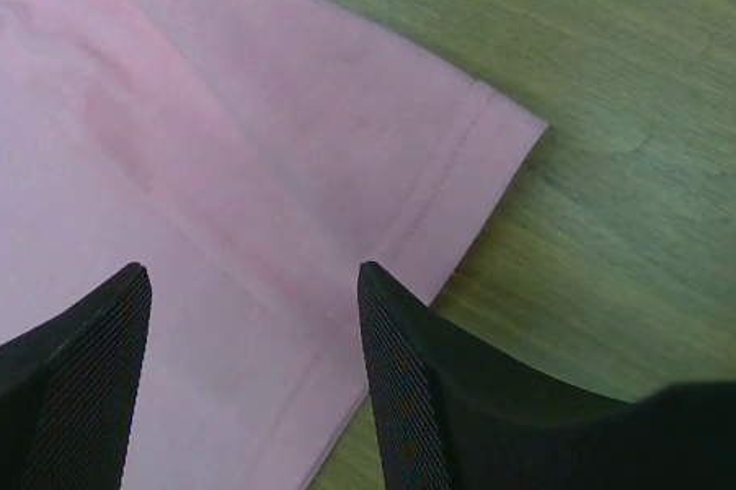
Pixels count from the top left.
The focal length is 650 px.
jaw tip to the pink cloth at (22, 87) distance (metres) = 0.14
